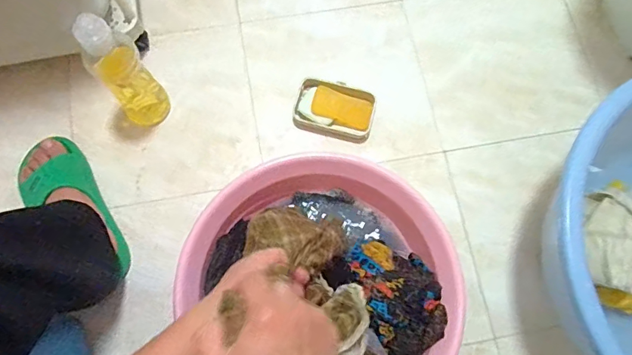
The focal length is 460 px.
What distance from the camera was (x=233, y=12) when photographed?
2.716ft

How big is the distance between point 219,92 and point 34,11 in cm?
32.8

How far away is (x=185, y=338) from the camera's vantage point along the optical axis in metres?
0.371

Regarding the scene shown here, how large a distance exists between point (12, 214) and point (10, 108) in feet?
1.199

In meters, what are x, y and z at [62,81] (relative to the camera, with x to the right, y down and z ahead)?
(-0.423, -0.161, 0.761)

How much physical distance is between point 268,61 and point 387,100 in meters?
0.219

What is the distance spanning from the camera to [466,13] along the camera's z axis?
85.3 centimetres

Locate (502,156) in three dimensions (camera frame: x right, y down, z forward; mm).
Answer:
(316, -35, 770)

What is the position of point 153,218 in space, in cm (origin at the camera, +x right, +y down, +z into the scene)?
(-25.8, 6.5, 72.5)

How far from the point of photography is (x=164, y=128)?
2.525 ft

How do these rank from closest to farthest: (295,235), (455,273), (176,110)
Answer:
(295,235) < (455,273) < (176,110)

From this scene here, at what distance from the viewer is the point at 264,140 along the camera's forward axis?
2.499 feet

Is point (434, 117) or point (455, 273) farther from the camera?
point (434, 117)

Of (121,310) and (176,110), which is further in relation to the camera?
(176,110)

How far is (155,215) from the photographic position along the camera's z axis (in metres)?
0.726

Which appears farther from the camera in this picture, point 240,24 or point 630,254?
point 240,24

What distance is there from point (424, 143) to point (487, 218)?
0.158m

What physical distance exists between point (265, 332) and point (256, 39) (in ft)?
1.939

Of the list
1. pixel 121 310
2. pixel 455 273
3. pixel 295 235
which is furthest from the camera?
pixel 121 310

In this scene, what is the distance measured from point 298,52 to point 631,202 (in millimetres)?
567

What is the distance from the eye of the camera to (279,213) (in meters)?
0.552

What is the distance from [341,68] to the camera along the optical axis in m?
0.801

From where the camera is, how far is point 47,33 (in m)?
0.759
